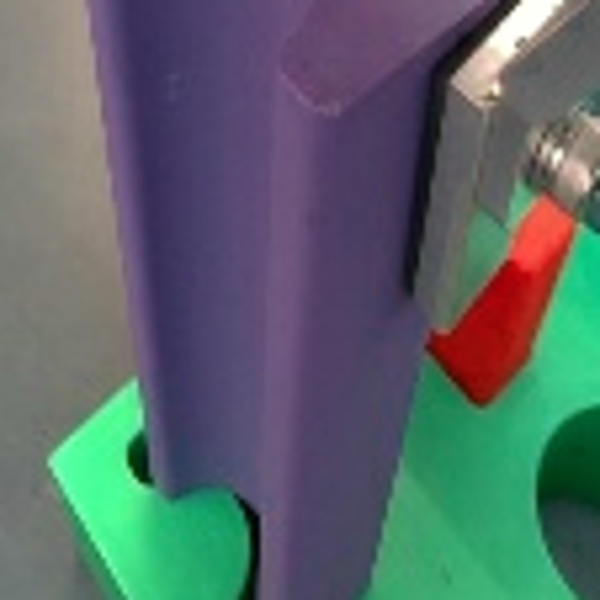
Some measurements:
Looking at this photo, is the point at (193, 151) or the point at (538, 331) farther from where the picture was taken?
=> The point at (538, 331).
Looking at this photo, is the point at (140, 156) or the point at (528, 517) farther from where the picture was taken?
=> The point at (528, 517).
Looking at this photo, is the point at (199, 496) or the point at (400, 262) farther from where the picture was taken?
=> The point at (199, 496).
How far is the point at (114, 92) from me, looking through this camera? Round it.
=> 15 cm.
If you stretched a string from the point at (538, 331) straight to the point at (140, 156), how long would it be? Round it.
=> 14 cm.
